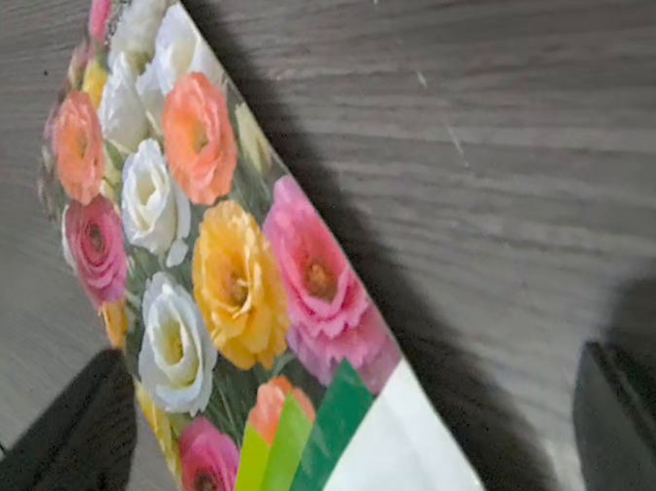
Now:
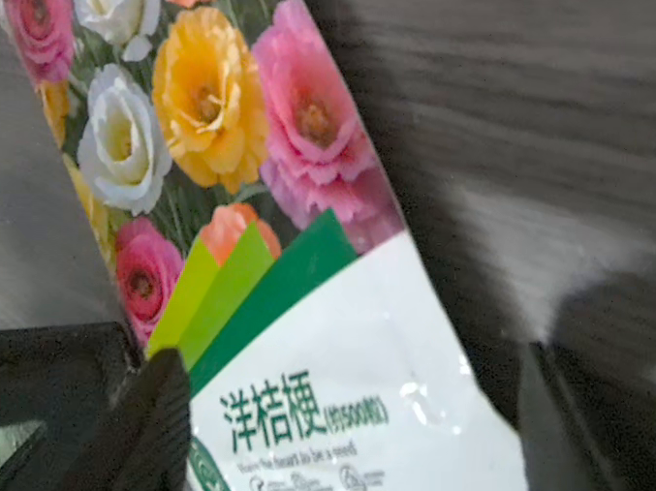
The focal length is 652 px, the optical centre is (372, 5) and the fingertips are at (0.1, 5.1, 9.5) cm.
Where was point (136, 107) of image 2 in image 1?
[182, 308]
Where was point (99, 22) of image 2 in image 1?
[144, 237]
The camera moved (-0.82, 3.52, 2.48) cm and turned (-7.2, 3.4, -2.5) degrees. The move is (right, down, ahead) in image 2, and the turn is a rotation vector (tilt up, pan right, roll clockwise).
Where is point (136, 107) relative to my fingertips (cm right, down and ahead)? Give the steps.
Match in image 1: (182, 308)
Lens distortion: small, but non-square pixels can throw off triangulation
Depth ≈ 14.5 cm
Right of the camera ≈ -5.2 cm
Down from the camera ≈ 2.1 cm
Offset = (right, down, depth) − fingertips = (-5.2, 2.1, 14.5) − (0.1, 5.1, 9.5) = (-5.3, -3.0, 5.0) cm
Would the fingertips close on that exact spot? no
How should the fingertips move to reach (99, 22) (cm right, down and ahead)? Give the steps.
Match in image 1: (144, 237)
Lens distortion: small, but non-square pixels can throw off triangulation
Depth ≈ 15.1 cm
Right of the camera = (x − centre x) × depth / focal length = (99 − 372) × 15.1 / 652 = -6.3 cm
Down from the camera = (y − centre y) × depth / focal length = (22 − 5) × 15.1 / 652 = 0.4 cm
Offset = (right, down, depth) − fingertips = (-6.3, 0.4, 15.1) − (0.1, 5.1, 9.5) = (-6.4, -4.7, 5.6) cm
Would the fingertips close on that exact spot? no
